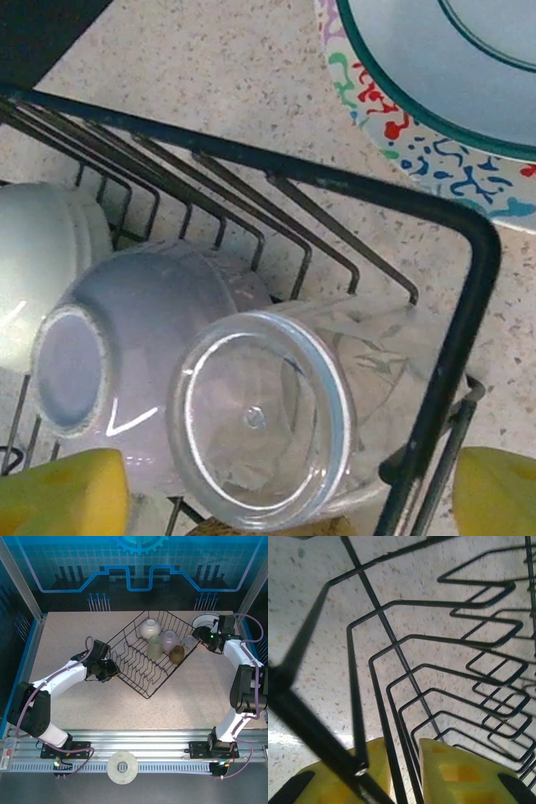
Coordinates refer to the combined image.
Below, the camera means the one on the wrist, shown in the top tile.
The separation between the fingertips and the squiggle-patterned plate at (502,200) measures 5.1 in.
